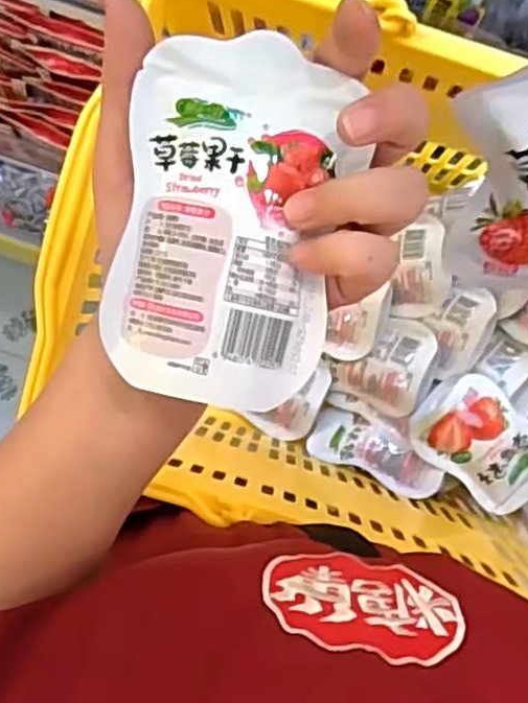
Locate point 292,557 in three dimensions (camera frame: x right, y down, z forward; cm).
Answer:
(1.1, 8.3, 29.3)

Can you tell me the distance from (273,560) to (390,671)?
0.072m

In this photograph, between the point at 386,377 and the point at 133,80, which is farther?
the point at 386,377

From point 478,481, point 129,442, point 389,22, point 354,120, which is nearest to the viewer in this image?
point 354,120

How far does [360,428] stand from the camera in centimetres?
64.8

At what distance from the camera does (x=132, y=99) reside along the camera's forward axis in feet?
0.864

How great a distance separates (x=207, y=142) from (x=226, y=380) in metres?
0.083

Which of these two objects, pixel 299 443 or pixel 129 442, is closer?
pixel 129 442

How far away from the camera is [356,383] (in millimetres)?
650

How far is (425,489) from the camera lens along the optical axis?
61.8 cm

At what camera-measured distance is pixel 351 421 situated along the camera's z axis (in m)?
0.659

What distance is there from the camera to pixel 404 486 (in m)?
0.624

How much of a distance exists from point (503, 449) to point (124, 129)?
44.1 cm

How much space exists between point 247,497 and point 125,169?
0.265 m

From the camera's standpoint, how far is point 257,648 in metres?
0.234

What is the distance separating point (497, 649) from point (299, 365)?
0.410ft

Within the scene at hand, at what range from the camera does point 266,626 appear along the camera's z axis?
9.69 inches

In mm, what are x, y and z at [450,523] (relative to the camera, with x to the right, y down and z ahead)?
(147, 137, 584)

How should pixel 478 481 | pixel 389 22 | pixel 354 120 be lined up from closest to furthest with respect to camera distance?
pixel 354 120
pixel 389 22
pixel 478 481

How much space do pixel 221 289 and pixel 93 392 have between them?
7.8 centimetres

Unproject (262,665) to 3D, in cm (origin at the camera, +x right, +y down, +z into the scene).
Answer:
(0.0, 10.0, 22.6)

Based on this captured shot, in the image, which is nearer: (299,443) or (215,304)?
(215,304)

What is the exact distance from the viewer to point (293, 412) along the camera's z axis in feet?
2.166
